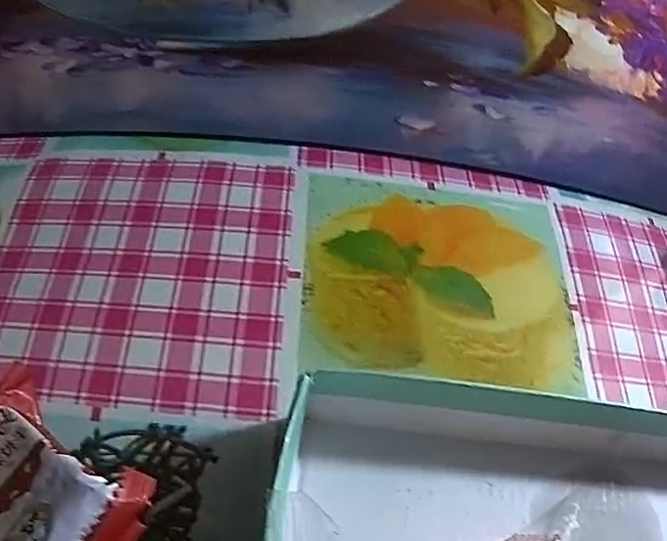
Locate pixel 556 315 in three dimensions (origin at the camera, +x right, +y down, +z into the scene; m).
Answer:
(0.093, 0.015, 0.237)

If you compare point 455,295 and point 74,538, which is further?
point 455,295

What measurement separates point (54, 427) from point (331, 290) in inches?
4.47

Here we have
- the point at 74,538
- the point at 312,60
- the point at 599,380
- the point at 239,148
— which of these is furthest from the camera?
the point at 239,148

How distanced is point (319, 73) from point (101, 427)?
0.171 m

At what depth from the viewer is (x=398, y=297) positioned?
0.231m

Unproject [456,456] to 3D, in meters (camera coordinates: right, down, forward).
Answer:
(0.042, 0.061, 0.191)

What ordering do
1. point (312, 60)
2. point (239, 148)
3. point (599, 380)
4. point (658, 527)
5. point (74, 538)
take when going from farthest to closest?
point (239, 148), point (312, 60), point (599, 380), point (658, 527), point (74, 538)

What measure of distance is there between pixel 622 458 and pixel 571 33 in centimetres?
17.7

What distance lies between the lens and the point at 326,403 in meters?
0.181

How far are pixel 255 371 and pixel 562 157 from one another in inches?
7.13

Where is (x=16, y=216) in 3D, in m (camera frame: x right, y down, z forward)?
(-0.136, -0.029, 0.236)

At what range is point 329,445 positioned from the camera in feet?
0.613

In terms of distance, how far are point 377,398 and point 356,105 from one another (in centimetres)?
14.2

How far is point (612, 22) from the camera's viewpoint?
23.2 cm

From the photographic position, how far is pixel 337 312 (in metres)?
0.224

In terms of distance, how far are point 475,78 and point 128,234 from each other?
6.42 inches

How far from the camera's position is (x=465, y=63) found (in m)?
0.250

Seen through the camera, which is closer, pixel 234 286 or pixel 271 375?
pixel 271 375

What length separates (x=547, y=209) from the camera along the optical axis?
0.275 meters

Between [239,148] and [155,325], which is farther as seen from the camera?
[239,148]

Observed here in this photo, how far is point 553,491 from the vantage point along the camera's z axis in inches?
7.39

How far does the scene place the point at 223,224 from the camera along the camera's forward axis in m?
0.243
